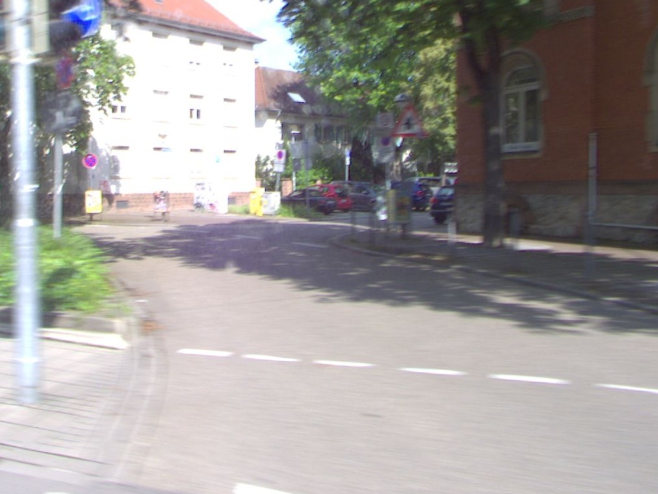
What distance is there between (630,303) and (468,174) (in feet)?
38.1

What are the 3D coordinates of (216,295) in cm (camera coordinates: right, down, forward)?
(-161, 67, 960)

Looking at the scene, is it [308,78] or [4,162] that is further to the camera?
[308,78]

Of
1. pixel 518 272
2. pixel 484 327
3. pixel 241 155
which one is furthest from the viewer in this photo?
pixel 241 155

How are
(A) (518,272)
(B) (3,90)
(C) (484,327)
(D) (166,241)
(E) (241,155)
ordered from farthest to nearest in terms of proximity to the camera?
(E) (241,155) > (B) (3,90) > (D) (166,241) > (A) (518,272) > (C) (484,327)

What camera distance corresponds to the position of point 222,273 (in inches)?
471

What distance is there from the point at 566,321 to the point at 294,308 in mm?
3073

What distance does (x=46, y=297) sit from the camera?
7105 mm

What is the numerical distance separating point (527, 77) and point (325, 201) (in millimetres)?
15180

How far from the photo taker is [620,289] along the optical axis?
10346 millimetres

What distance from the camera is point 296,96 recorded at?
5547 cm

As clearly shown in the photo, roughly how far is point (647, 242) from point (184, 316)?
38.7ft

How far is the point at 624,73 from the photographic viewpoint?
54.6 feet

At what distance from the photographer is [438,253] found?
15.3 m

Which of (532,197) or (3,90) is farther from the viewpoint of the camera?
(3,90)

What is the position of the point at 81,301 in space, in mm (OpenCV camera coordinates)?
(-2686, 579, 7119)

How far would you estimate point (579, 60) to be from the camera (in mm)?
17355

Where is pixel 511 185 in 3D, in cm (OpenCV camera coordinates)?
(473, -159, 1921)

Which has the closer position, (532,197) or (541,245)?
(541,245)

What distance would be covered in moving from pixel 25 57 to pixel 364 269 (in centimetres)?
870

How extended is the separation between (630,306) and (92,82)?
2316cm

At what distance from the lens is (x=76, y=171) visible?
33.1 meters

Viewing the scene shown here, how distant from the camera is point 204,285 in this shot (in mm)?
10488
